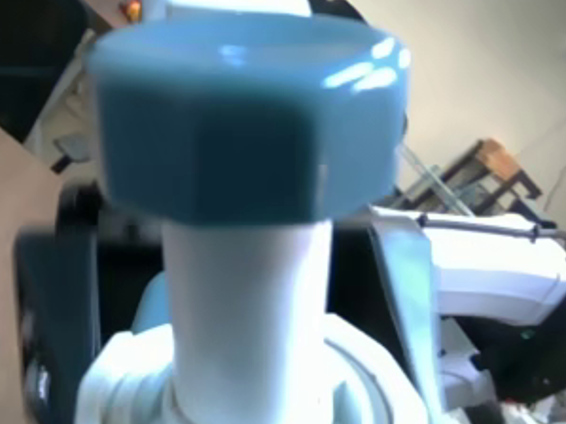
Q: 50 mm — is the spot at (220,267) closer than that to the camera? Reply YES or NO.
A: NO
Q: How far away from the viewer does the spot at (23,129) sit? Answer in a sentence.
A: It's about 1132 mm away.
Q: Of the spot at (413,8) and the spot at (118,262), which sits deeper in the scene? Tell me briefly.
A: Looks like the spot at (413,8).
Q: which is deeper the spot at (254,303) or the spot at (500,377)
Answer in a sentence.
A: The farther one is the spot at (500,377).
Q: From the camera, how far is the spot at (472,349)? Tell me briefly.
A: Roughly 446 mm from the viewpoint.
